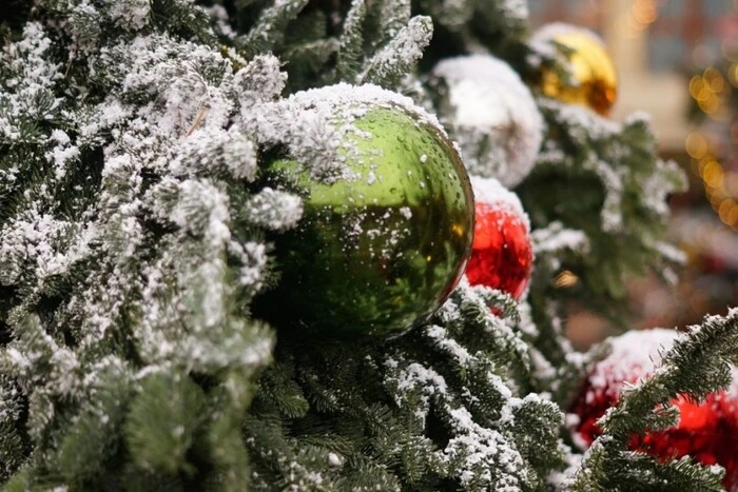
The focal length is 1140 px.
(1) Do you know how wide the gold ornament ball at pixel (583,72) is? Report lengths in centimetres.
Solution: 9.0cm
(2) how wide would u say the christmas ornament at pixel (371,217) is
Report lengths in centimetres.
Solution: 14.6cm
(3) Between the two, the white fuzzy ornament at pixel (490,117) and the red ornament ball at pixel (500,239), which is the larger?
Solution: the white fuzzy ornament
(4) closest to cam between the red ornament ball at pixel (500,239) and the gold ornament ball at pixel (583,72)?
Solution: the red ornament ball
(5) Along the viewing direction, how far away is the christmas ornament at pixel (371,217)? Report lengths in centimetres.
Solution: 66.7cm
